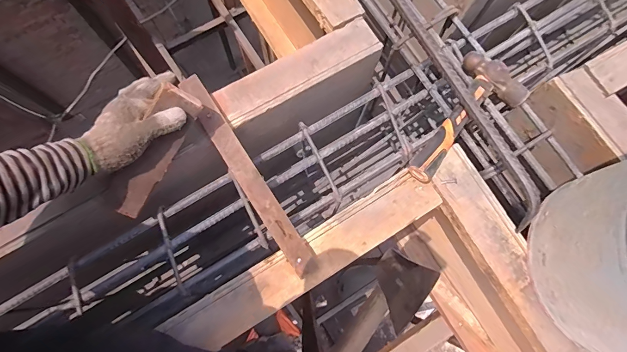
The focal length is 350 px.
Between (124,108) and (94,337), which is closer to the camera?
(94,337)

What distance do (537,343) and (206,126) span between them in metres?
0.568

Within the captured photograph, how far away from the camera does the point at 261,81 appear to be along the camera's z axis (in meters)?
0.569

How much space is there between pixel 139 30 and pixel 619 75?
153.9cm

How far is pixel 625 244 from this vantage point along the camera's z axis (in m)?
0.346

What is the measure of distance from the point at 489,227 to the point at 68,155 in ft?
1.886

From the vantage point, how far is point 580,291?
0.411 meters

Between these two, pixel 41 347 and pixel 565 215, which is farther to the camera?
pixel 565 215

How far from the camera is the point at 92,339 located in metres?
0.407

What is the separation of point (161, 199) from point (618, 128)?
0.742m

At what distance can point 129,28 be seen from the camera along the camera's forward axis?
139.8 cm

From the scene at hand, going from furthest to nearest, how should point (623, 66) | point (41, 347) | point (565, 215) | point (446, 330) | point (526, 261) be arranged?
point (446, 330) → point (623, 66) → point (526, 261) → point (565, 215) → point (41, 347)

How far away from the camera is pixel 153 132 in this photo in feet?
1.471

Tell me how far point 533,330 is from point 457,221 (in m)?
0.177

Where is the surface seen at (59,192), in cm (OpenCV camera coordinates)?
(-30.3, 2.0, 41.8)

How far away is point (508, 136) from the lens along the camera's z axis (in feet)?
1.919

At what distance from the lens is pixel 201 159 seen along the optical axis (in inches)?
22.22

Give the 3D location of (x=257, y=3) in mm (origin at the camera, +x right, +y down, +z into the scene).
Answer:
(-168, -521, 1056)

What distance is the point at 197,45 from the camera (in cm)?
249.8

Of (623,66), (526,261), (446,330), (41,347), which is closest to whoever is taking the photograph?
(41,347)

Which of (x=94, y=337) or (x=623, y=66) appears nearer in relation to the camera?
(x=94, y=337)

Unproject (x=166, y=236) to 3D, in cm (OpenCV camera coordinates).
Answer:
(-23.2, 9.5, 55.1)

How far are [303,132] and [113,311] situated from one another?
0.374 m
